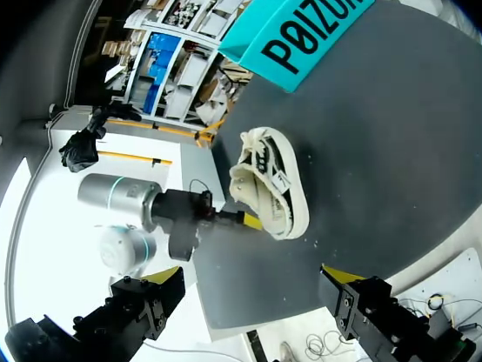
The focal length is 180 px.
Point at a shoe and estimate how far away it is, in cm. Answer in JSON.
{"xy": [265, 182], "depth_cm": 30.1}
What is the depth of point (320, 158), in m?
0.310
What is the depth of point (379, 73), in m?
0.197
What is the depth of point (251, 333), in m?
1.529
